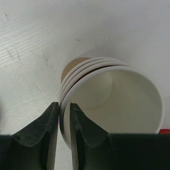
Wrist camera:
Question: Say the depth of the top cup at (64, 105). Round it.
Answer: ~14 cm

